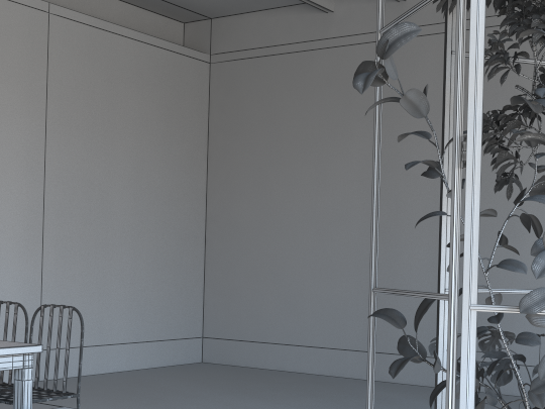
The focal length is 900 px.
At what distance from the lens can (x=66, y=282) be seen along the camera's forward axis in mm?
9534

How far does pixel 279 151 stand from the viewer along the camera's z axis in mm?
10748

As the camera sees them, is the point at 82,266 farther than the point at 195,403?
Yes

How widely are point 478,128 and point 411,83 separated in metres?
6.91

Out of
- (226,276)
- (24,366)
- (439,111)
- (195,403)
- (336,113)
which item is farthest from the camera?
(226,276)

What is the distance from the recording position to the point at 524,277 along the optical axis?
883cm

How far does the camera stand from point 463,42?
10.0 ft

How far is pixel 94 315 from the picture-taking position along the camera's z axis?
387 inches

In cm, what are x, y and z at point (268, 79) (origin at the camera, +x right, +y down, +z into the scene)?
(-4, -150, 1091)

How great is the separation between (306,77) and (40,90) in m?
3.03

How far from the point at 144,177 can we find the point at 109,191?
0.58 metres

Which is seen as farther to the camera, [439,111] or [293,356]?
[293,356]

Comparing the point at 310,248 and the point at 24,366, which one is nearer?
the point at 24,366

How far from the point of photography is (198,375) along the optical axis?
32.6 feet

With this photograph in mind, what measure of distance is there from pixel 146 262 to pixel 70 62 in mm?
2403

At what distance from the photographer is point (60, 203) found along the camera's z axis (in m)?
9.50

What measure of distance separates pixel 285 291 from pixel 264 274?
363mm

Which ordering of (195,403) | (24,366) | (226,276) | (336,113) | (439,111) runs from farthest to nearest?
(226,276) → (336,113) → (439,111) → (195,403) → (24,366)

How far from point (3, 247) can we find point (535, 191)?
6447 millimetres

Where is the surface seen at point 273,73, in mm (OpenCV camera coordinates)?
(12, -1567, 10888)

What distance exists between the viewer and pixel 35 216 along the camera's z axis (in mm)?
9242

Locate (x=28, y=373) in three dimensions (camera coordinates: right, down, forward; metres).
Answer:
(-1.30, 0.90, 4.82)

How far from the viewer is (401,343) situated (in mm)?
3527
